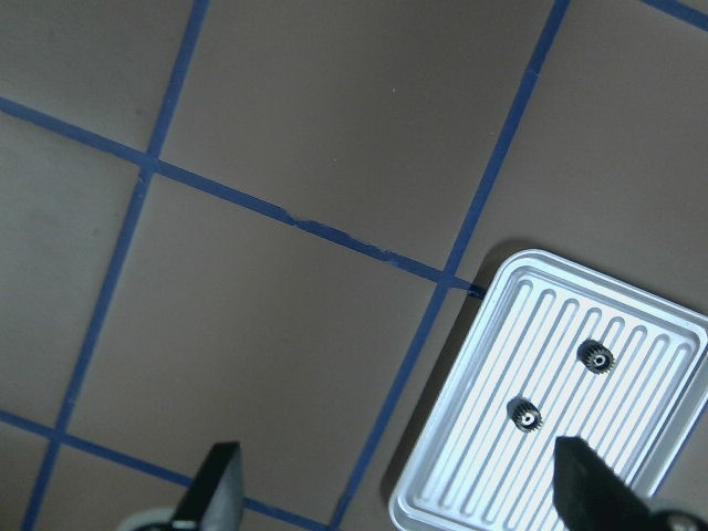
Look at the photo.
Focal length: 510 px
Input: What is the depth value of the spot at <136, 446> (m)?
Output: 0.424 m
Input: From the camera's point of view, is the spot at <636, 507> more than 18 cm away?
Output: nope
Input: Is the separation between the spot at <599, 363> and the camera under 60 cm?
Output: yep
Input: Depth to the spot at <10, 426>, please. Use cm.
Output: 42.2 cm
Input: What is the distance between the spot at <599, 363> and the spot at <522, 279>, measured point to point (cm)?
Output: 9.0 cm
